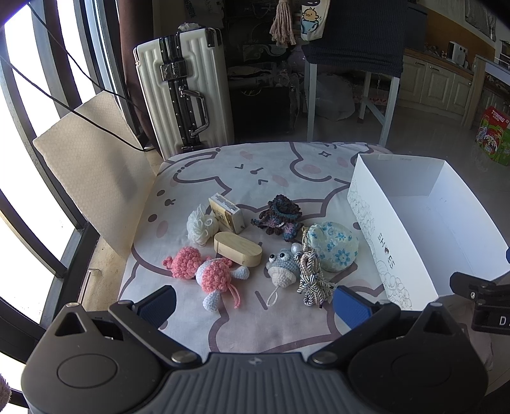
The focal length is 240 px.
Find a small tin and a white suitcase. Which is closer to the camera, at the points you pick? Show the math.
Small tin: pixel (227, 212), depth ~ 42.6 cm
White suitcase: pixel (188, 89), depth ~ 54.9 cm
Compare the depths: 42.6 < 54.9
Closer: small tin
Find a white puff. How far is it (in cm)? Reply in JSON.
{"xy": [200, 224], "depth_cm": 42.1}
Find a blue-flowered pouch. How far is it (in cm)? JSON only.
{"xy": [335, 250], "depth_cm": 38.5}
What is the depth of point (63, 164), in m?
0.309
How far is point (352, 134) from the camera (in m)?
1.064
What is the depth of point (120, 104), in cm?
61.6
